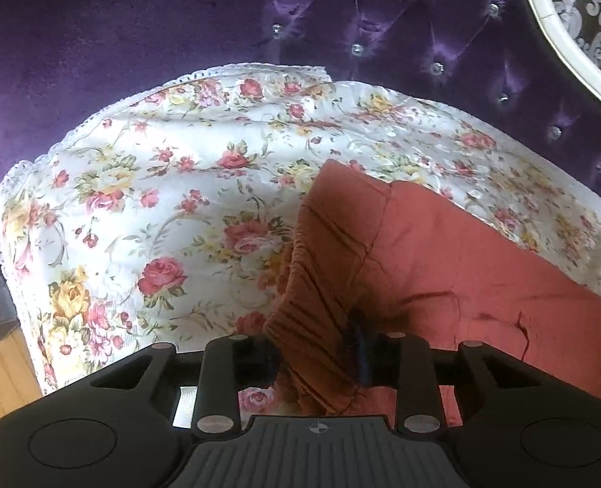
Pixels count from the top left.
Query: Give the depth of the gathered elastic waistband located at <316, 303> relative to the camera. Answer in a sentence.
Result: The depth is 143 millimeters.
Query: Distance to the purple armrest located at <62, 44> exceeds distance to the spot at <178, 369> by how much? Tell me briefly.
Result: About 100 millimeters further away.
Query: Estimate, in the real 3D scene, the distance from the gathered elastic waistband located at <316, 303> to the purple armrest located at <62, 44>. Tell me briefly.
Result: Around 265 millimeters.
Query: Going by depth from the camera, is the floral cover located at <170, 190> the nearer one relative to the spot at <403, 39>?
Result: Yes.
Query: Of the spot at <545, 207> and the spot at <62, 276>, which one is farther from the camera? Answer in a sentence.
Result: The spot at <545, 207> is the more distant one.
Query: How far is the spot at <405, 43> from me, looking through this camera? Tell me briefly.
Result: 392 millimeters from the camera.
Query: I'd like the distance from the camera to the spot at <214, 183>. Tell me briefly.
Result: 217 millimeters or so.
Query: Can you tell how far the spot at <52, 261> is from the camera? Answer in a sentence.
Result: It's roughly 168 millimeters from the lens.
